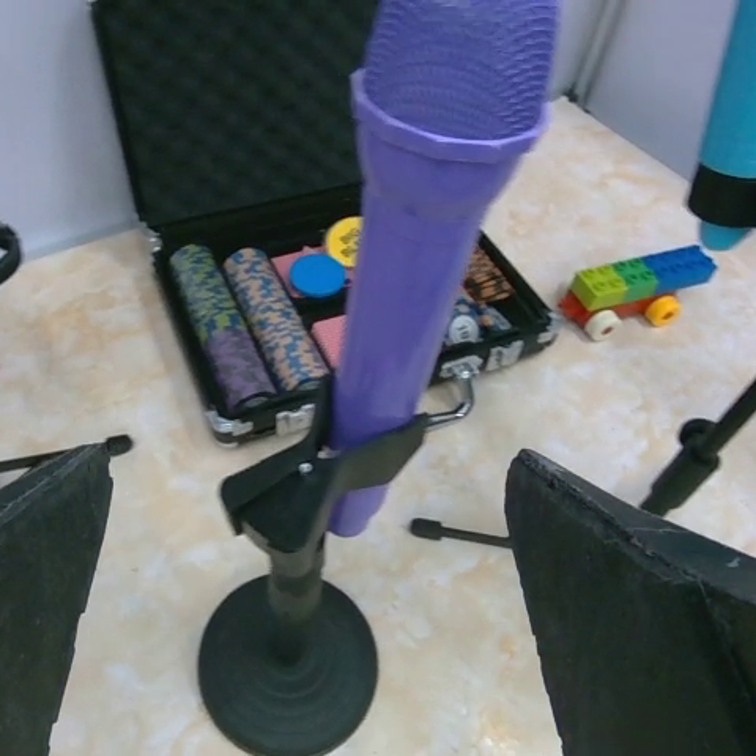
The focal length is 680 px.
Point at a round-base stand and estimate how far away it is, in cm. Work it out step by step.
Pixel: (287, 709)
Edge pixels: (199, 666), (377, 666)
Span in pixels = 377 - 199 = 178 px
Physical span: about 10.7 cm
Distance = focal length * physical span / span in pixels = 680 * 10.7 / 178 = 40.9 cm
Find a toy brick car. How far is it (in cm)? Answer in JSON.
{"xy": [621, 290], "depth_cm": 57.4}
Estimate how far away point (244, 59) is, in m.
0.578
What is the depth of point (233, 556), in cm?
46.2
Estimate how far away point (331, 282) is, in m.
0.597
